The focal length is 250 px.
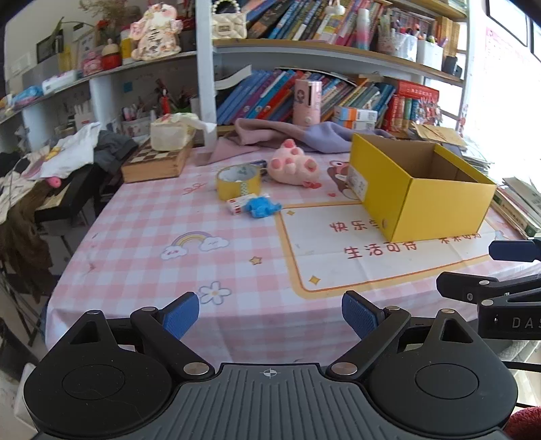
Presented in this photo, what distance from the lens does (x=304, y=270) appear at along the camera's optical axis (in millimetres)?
335

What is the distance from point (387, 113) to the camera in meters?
0.798

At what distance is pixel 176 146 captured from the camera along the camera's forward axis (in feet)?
1.832

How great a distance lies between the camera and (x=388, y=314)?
0.096 meters

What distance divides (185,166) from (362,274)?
501 mm

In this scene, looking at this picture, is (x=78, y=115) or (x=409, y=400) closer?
(x=409, y=400)

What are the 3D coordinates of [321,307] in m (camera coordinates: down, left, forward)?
(0.087, -0.058, 0.288)

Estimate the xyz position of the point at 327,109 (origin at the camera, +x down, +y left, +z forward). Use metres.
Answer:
(-0.421, -0.188, 0.768)

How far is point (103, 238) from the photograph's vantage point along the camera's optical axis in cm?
37.8

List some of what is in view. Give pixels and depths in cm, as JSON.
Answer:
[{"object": "tissue pack", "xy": [172, 133], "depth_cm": 53.6}, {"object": "blue toy", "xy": [263, 206], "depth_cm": 42.1}, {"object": "stand", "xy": [67, 200], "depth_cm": 47.3}, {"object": "bookshelf", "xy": [304, 51], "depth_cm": 65.2}, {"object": "wooden chessboard case", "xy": [154, 162], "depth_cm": 52.5}, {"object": "small red-and-white box", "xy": [241, 202], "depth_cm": 43.8}]

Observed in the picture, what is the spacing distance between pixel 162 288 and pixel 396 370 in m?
0.305

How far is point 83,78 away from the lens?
0.568 m

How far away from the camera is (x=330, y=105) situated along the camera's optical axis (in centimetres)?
76.2

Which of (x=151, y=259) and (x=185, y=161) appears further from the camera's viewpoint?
(x=185, y=161)

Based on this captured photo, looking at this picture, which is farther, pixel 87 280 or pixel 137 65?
pixel 137 65

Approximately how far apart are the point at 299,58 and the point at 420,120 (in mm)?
508

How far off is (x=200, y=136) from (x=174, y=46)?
30.5 cm

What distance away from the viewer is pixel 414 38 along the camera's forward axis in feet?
1.759
